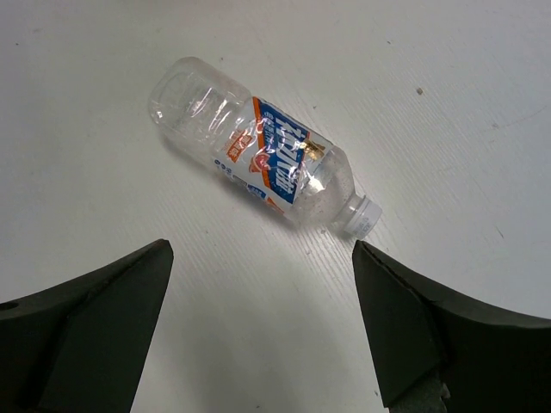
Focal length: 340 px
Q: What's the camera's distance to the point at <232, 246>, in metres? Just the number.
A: 0.296
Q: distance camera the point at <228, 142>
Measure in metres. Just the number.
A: 0.243
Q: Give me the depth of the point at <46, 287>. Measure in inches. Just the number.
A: 11.7
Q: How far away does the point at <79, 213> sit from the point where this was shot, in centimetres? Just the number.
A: 30.5
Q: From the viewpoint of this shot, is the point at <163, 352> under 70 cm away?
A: Yes.
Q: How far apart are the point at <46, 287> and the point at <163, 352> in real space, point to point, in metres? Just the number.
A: 0.121
